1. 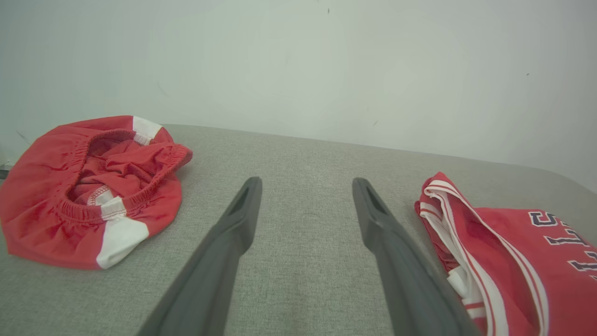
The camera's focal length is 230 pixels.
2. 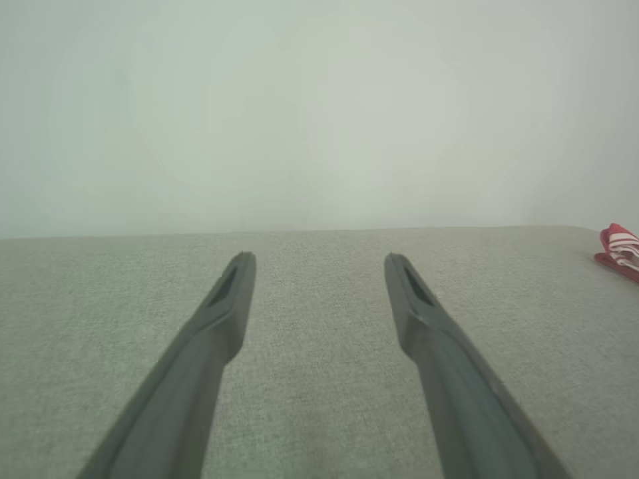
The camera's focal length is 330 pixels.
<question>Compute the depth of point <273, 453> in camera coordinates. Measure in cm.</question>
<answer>13.5 centimeters</answer>
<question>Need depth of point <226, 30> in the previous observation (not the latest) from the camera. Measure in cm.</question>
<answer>52.1 centimeters</answer>
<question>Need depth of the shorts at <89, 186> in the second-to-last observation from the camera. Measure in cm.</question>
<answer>21.4 centimeters</answer>
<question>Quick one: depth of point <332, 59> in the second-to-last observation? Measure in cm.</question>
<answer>55.8 centimeters</answer>
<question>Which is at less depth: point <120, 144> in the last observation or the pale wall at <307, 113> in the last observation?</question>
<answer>Point <120, 144> in the last observation</answer>
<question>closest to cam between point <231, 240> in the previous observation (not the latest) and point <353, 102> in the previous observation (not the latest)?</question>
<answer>Point <231, 240> in the previous observation (not the latest)</answer>
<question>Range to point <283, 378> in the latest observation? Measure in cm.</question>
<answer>17.0 centimeters</answer>
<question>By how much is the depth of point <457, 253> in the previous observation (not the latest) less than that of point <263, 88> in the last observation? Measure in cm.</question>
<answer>23.4 centimeters</answer>
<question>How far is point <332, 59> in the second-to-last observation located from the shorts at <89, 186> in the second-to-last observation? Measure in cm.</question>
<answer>54.4 centimeters</answer>
